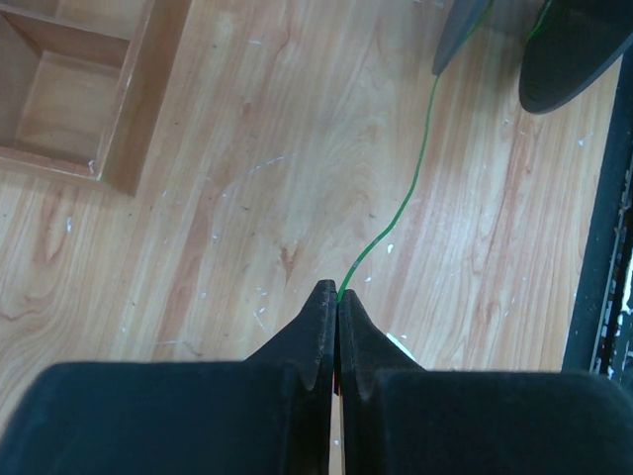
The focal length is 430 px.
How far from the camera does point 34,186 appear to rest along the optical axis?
0.299 m

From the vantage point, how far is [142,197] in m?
0.299

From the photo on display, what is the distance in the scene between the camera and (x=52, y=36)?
0.919 feet

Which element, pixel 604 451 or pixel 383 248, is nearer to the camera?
pixel 604 451

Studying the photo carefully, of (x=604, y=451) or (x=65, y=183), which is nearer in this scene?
(x=604, y=451)

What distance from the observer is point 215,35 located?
0.313 meters

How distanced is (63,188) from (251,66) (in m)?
0.155

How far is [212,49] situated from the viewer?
0.312 metres

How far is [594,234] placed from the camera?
0.305m

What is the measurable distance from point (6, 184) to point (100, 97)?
0.283ft

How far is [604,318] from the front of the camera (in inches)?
11.62

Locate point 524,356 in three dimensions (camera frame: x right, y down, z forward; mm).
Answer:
(145, 83, 287)

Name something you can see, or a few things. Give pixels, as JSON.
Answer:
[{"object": "cable", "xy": [413, 183]}]

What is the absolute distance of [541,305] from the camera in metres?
0.291

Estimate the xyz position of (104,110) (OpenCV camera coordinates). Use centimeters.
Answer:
(-14.6, -8.8, 30.2)

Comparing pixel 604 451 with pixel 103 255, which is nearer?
pixel 604 451

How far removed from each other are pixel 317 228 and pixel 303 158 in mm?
50

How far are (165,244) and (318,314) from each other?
8.27 inches
